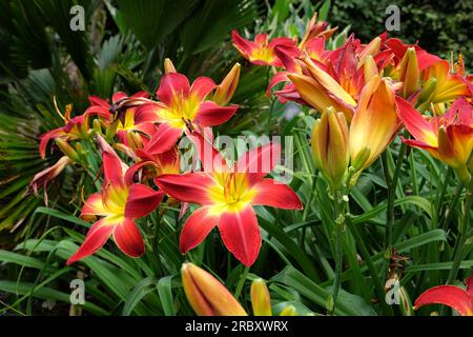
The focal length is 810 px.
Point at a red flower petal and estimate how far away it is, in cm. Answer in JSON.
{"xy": [241, 235], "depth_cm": 61.7}
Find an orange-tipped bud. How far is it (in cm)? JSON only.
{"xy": [373, 123], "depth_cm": 62.8}
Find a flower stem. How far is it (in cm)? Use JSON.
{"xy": [392, 197], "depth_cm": 73.9}
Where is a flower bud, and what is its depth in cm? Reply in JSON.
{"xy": [331, 145], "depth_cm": 60.6}
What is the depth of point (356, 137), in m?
0.629
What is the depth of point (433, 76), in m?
0.747
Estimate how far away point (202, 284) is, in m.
0.489
